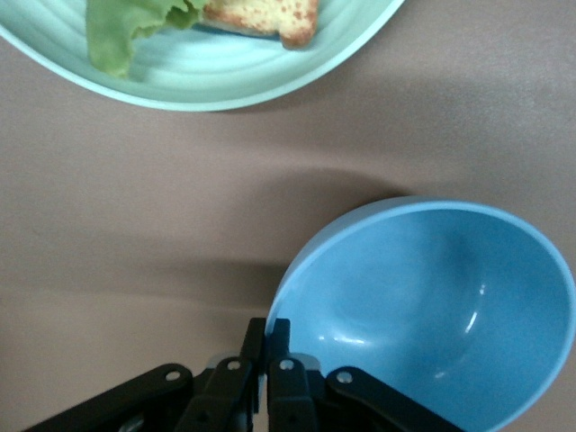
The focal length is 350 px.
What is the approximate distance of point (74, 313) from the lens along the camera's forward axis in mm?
207

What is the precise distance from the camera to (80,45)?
0.140 metres

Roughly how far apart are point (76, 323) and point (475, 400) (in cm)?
22.5

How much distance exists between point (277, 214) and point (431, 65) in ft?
0.333

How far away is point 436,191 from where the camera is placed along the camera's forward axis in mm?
180

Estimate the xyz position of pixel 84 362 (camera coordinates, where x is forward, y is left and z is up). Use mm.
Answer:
(221, 132, -91)

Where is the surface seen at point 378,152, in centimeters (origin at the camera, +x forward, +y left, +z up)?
(17.2, -4.3, 3.3)

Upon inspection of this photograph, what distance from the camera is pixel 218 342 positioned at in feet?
0.707

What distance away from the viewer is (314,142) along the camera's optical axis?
0.559 ft

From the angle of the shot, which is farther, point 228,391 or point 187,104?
point 187,104

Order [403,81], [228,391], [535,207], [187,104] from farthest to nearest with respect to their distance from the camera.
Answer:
[535,207]
[403,81]
[187,104]
[228,391]

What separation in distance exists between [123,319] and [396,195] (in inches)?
6.85

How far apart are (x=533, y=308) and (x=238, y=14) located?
17.7 centimetres

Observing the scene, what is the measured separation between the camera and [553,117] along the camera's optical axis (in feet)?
0.546

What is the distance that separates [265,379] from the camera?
142 millimetres

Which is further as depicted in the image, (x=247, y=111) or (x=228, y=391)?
(x=247, y=111)

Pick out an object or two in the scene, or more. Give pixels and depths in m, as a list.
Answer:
- blue bowl [431, 305]: 0.196 m

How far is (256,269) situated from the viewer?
19.7 cm
